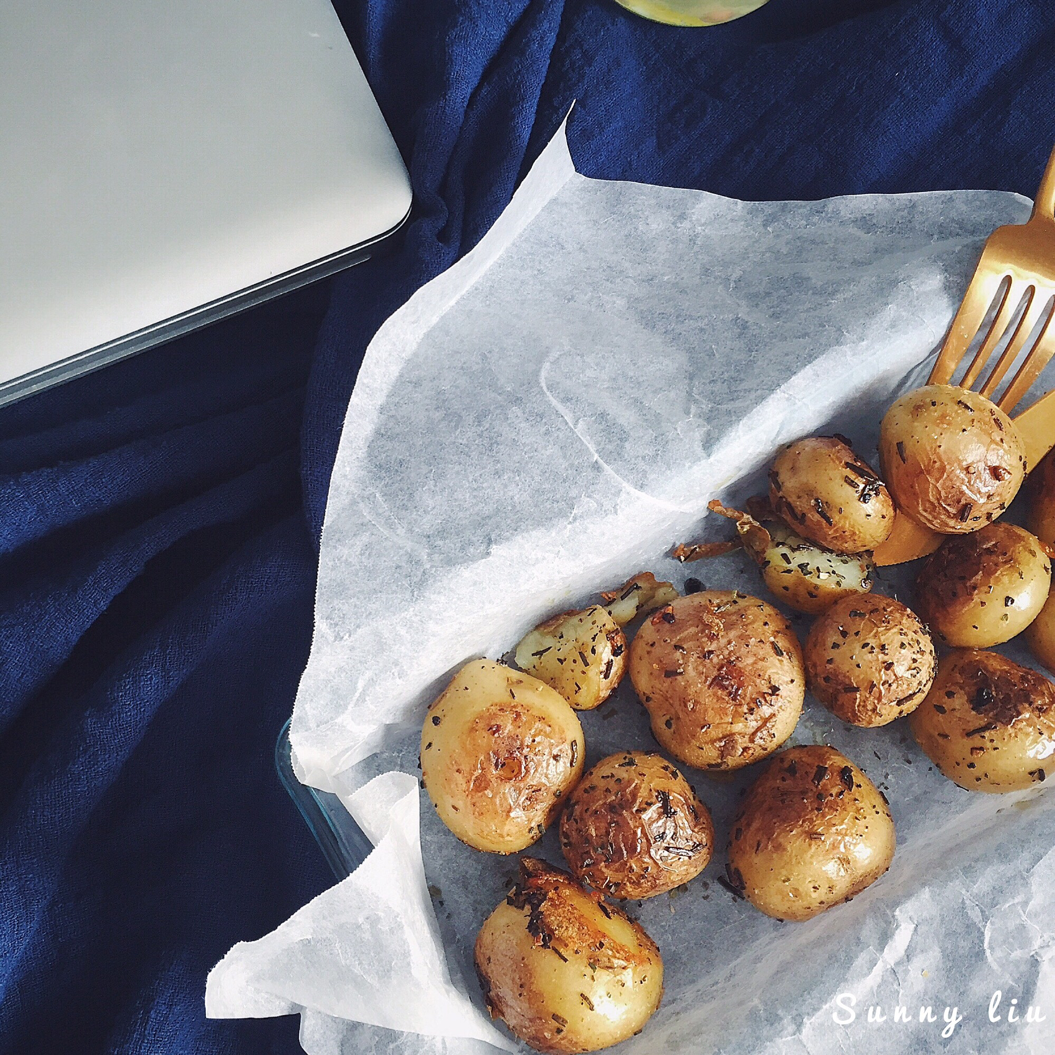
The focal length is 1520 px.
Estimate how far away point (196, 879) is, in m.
0.429
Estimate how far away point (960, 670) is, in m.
0.417
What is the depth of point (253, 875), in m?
0.433
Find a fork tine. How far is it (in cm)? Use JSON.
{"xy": [965, 323], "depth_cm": 42.2}
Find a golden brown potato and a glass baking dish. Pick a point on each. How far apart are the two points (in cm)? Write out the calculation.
Golden brown potato: pixel (499, 756), depth ≈ 38.9 cm
Glass baking dish: pixel (323, 815), depth ≈ 41.6 cm
Difference across the image ≈ 5.3 cm
Depth difference = 41.6 - 38.9 = 2.7 cm
Straight-line distance = √(difference across the image² + depth difference²) = √(5.3² + 2.7²) = 5.9 cm
